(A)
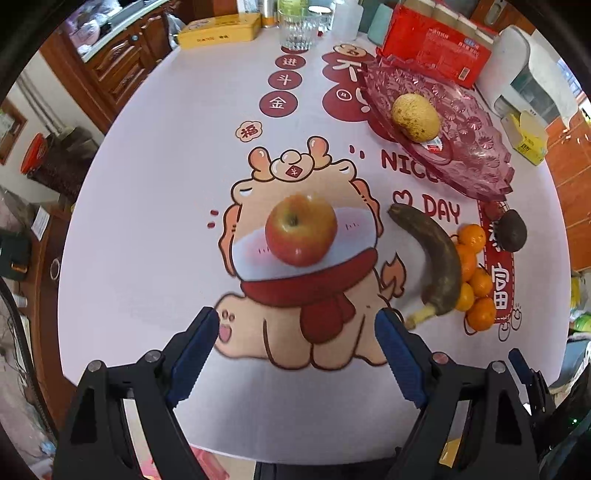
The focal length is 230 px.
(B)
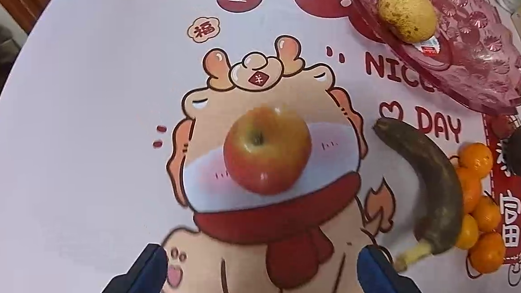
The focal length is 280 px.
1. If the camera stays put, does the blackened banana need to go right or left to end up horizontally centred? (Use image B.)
Left.
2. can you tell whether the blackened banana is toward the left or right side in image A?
Right.
